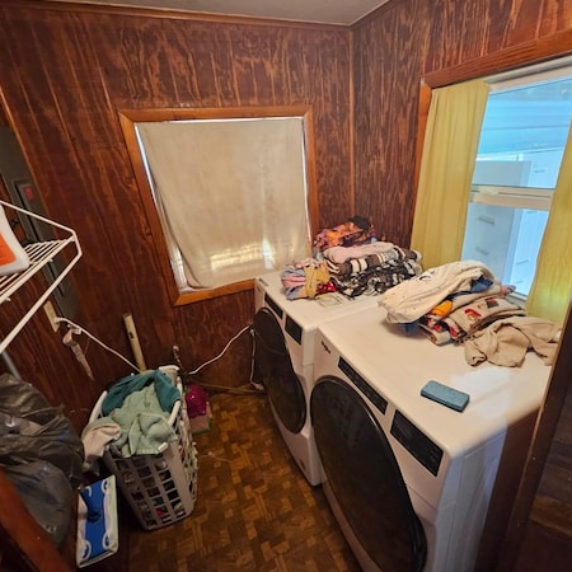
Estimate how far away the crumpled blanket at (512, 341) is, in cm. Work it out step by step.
Opposite edges: (463, 345), (559, 338)
True span ≈ 30.9 cm
Span in the image = √((559 - 463)² + (345 - 338)²) = 96 px
Focal length ≈ 320 px
Depth = focal length · true span / span in the image = 320 · 30.9 / 96 = 103.0 cm
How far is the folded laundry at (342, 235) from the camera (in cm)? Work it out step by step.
Opposite edges: (314, 239), (371, 227)
True span ≈ 35.2 cm
Span in the image = √((371 - 314)² + (239 - 227)²) = 58 px
Depth = focal length · true span / span in the image = 320 · 35.2 / 58 = 194.2 cm
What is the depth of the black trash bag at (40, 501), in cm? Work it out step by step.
Opposite edges: (5, 464), (60, 546)
True span ≈ 22.8 cm
Span in the image = √((60 - 5)² + (546 - 464)²) = 99 px
Depth = focal length · true span / span in the image = 320 · 22.8 / 99 = 73.7 cm
